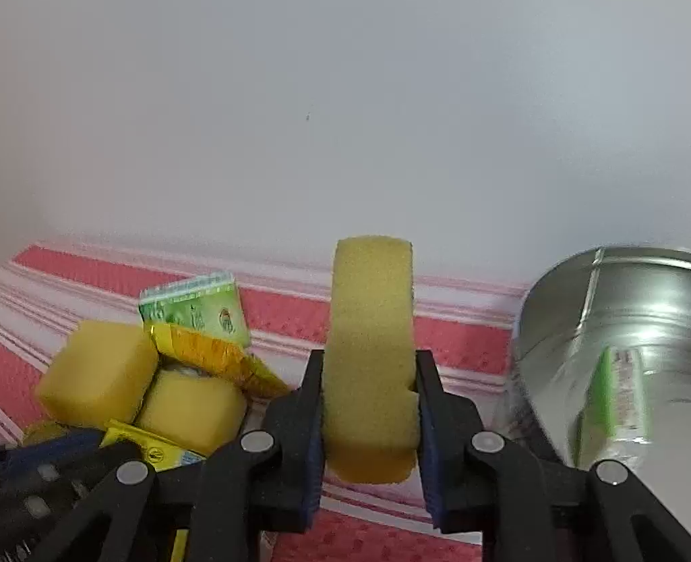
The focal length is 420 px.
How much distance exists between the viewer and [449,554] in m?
0.144

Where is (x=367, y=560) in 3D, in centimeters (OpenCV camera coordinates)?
(0.8, 11.8, 14.6)

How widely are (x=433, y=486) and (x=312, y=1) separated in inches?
13.17

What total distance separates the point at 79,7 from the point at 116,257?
0.305 m

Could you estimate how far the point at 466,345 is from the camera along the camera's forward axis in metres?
0.268

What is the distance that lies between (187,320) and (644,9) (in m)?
0.395

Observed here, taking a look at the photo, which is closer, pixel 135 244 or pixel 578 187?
pixel 578 187

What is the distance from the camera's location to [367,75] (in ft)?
0.976

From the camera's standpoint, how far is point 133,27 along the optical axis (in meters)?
0.327

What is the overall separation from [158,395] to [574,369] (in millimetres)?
248

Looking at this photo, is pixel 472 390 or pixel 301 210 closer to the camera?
pixel 472 390

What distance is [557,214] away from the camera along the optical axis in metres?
0.305

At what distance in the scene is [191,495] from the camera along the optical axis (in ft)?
0.222

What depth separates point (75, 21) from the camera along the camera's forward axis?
0.335 metres

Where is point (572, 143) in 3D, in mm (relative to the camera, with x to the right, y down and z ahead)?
(174, -105, 271)

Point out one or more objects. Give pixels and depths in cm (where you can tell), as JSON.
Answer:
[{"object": "yellow sponge", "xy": [373, 358], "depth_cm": 10.2}, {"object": "green packet", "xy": [616, 409]}, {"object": "striped cloth", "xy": [363, 554], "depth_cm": 14.9}]

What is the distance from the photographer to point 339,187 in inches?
14.14

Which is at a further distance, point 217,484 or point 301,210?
point 301,210
